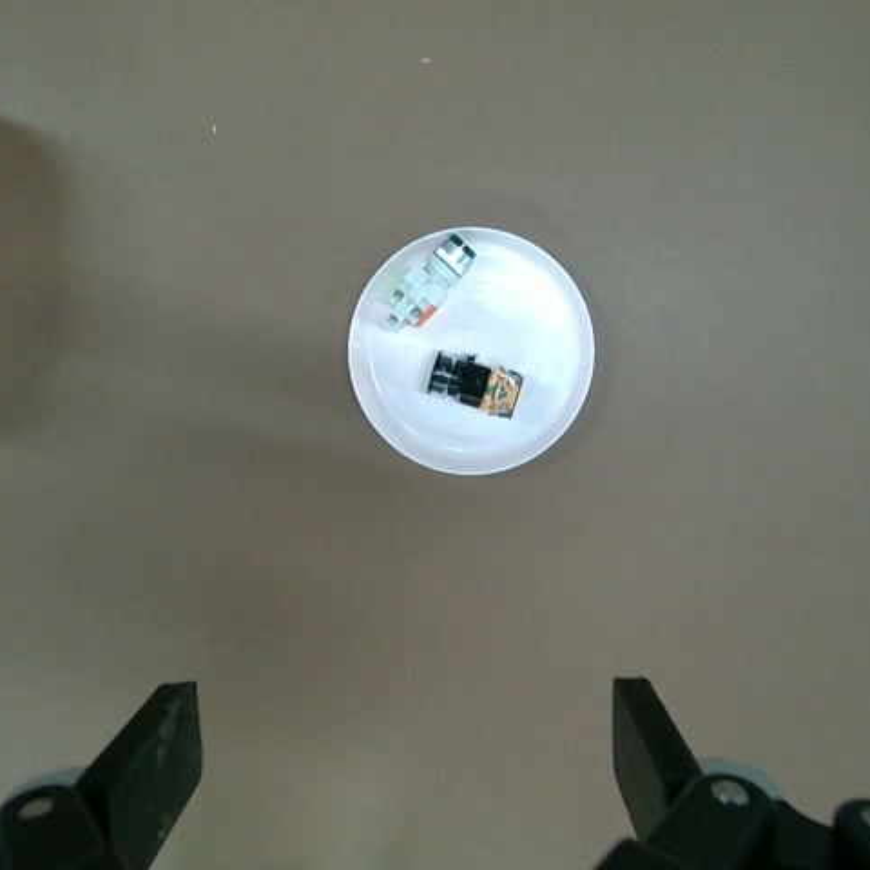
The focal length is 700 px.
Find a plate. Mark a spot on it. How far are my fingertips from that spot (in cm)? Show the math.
Where the fingertips would meet: pixel (405, 693), depth ≈ 16.4 cm
Plate: pixel (513, 312), depth ≈ 52.7 cm
Ahead = object depth - fingertip depth = 52.7 - 16.4 = 36.3 cm
Right of the fingertips ≈ 5.7 cm
Down from the fingertips ≈ -15.4 cm
Total distance = √(ahead² + right² + down²) = √(36.3² + 5.7² + (-15.4)²) = 39.8 cm
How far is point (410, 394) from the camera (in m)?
0.543
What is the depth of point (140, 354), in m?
0.560
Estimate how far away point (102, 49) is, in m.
0.523
